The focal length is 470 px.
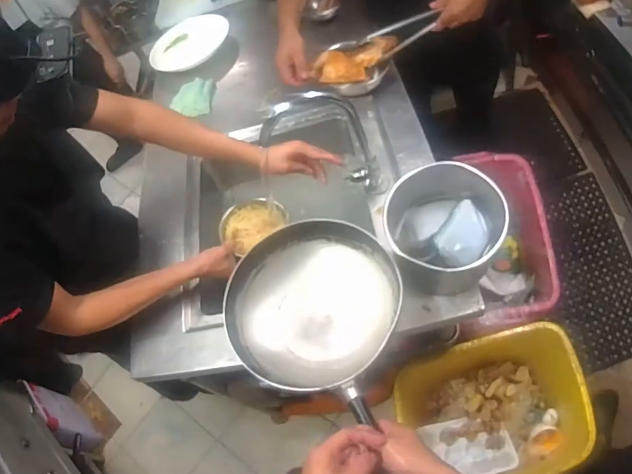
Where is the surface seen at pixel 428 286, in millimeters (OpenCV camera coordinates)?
(193, 85, 782)

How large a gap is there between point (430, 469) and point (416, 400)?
555 millimetres

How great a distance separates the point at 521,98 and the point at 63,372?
2.39 metres

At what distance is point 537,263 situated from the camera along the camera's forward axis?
3.605 feet

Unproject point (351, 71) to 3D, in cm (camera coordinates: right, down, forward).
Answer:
(8.1, -36.0, 97.4)

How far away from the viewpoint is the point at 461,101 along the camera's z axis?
67.94 inches

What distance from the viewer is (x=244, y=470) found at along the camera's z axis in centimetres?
145.4

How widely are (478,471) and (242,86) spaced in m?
1.13

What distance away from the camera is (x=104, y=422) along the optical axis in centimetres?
170.8

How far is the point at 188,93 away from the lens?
118.3 centimetres

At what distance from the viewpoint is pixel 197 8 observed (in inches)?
55.33

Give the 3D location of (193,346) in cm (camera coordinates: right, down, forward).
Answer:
(-23.0, 20.9, 84.7)

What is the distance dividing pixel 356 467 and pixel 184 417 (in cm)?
128.5

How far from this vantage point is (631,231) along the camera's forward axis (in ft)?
5.02

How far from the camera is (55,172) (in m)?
0.65

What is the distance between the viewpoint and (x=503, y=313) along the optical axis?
1.00m

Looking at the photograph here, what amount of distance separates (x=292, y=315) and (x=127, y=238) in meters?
0.37
